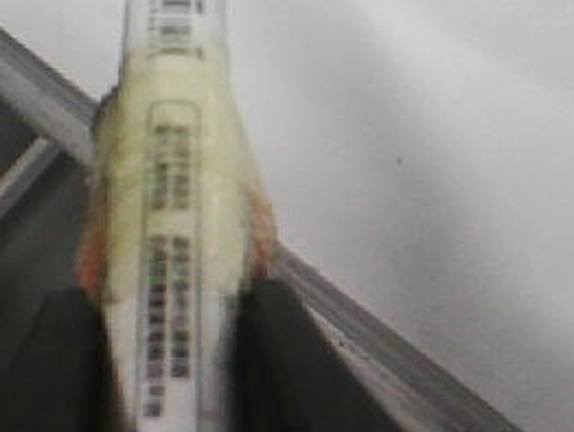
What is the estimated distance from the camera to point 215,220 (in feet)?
0.382

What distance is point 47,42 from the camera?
30.5cm

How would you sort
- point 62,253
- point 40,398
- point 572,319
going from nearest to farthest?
point 40,398
point 572,319
point 62,253

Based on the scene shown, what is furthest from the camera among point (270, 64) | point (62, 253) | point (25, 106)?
point (62, 253)

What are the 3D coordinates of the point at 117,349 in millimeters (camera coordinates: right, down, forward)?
(-17, 13, 106)

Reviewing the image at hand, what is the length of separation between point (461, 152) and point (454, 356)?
4.7cm

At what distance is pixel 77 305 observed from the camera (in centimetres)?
10.8

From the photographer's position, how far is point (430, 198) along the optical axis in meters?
0.233

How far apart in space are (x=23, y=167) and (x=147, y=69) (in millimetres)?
1163

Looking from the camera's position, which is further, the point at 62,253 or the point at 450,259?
the point at 62,253

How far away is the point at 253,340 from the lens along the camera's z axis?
0.103m

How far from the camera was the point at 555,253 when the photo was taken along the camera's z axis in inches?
8.58

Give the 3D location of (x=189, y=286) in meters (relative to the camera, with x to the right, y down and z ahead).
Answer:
(-0.010, 0.007, 0.110)

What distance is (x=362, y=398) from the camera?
0.306 ft

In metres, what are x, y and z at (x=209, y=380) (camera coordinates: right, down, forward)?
(-0.007, 0.015, 0.104)

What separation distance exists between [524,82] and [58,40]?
0.146m

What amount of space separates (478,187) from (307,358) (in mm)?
132

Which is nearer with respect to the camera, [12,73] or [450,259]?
[450,259]

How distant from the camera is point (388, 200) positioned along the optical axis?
0.241m

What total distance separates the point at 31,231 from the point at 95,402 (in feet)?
4.043

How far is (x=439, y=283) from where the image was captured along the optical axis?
0.239m

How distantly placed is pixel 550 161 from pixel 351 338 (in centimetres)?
7.2
